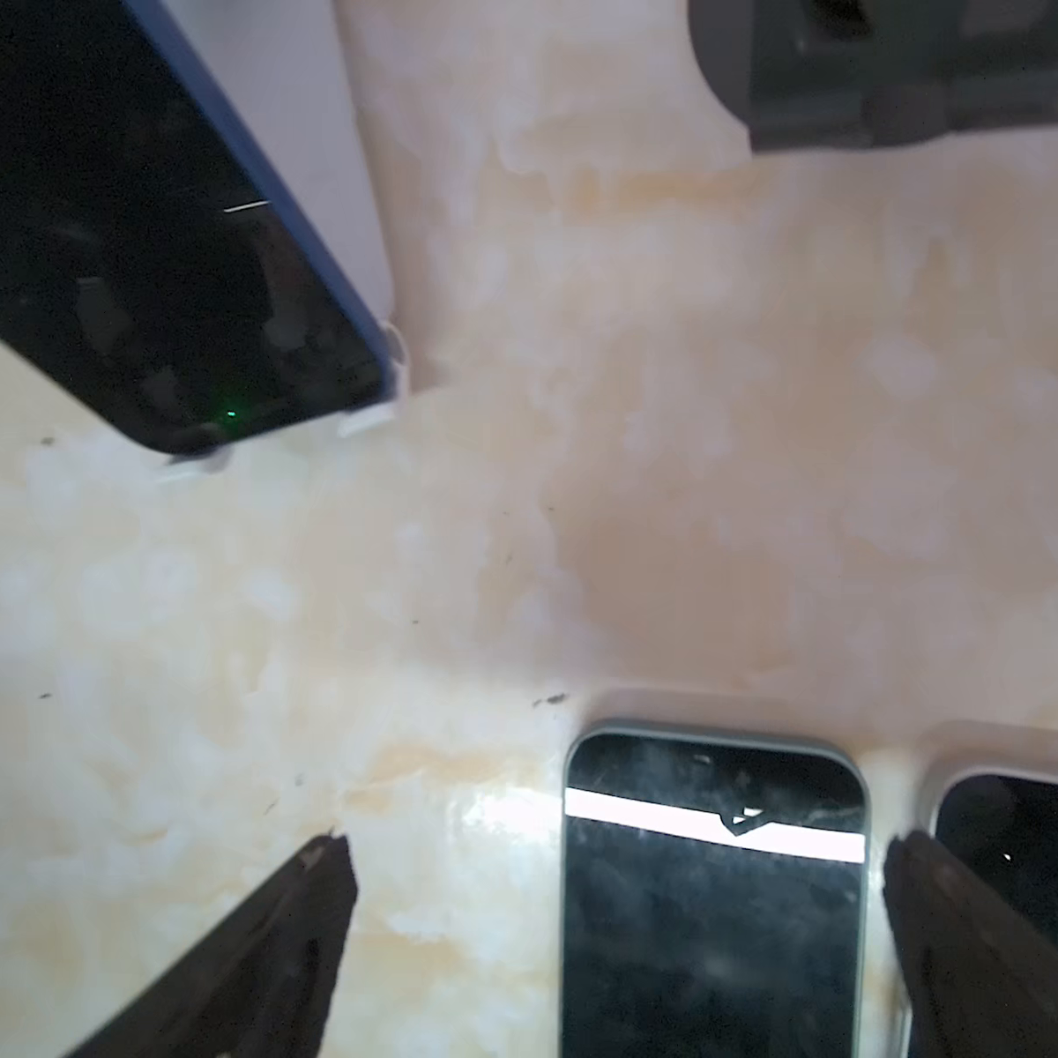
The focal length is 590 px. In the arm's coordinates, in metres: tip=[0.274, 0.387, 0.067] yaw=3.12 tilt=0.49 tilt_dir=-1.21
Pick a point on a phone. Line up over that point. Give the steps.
Phone: pixel (716, 828)
Where the gripper would land: (646, 752)
Offset right in the image ≈ 0.016 m
Offset up in the image ≈ -0.016 m
Image right, in the arm's axes = (cos(yaw), sin(yaw)) = (cos(3.12), sin(3.12)) = (-1.000, 0.022)
Image up, in the arm's axes = (-sin(yaw), cos(yaw)) = (-0.022, -1.000)
Move = offset right × image right + offset up × image up = 0.016 × (-1.000, 0.022) + (-0.016) × (-0.022, -1.000) = (-0.016, 0.016) m
Target = tip + move = (0.274, 0.387) + (-0.016, 0.016) = (0.258, 0.403) m
Length of the move = √((-0.016)² + 0.016²) = 0.023 m
Lined up to begin with (within 0.02 m)? 0.023 ≥ 0.02, so no
